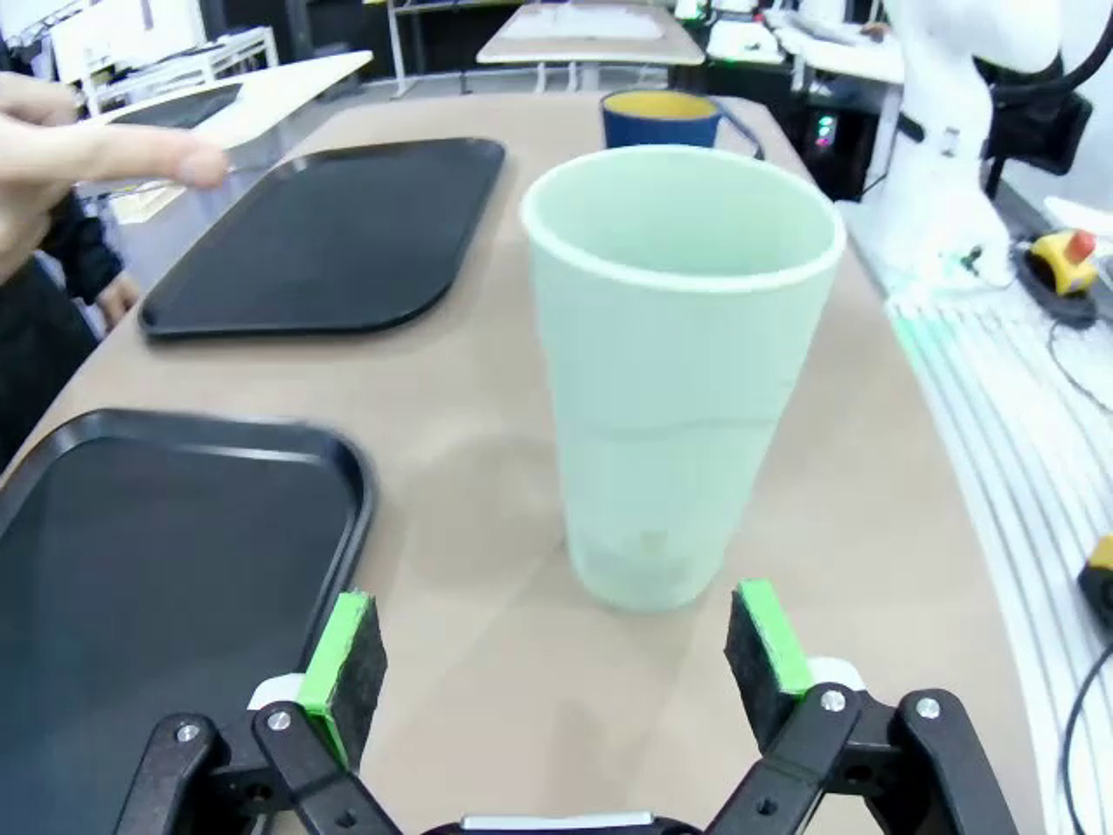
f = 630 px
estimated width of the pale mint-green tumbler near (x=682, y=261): 2.9 inches
